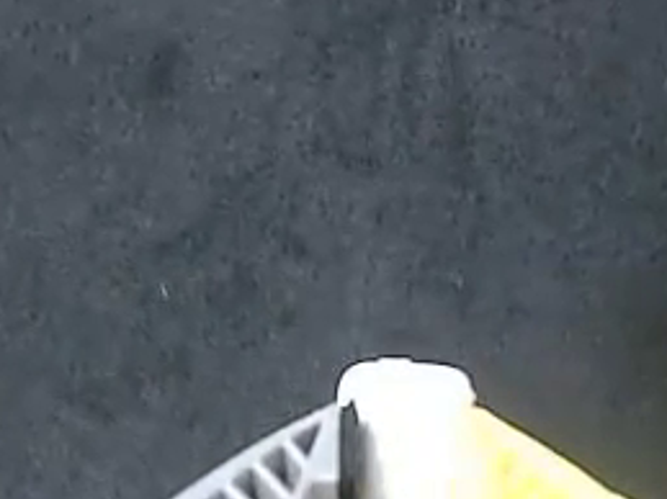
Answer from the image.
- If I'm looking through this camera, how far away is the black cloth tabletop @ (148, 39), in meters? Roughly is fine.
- Around 0.25m.
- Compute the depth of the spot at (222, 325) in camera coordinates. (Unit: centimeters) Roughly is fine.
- The camera is 23cm from the spot at (222, 325).
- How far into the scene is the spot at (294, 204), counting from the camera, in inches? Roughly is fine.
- Approximately 9in.
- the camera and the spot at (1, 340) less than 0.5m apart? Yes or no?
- Yes
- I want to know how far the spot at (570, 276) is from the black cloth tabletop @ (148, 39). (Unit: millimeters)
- I'd say 99mm.
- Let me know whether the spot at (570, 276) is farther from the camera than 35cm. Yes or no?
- No
